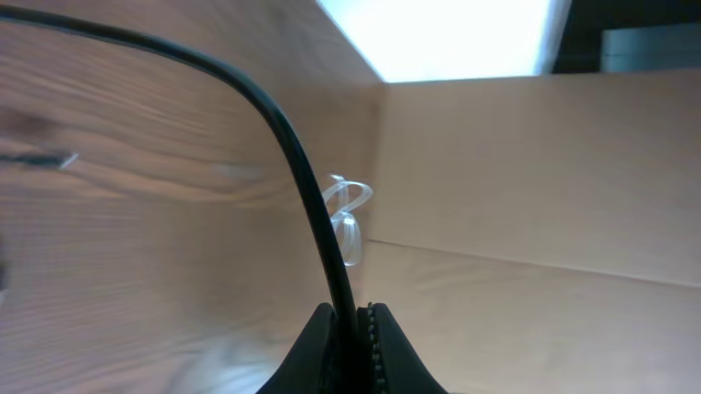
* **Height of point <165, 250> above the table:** 0.0 cm
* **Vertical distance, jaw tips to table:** 28.1 cm
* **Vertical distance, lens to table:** 31.7 cm
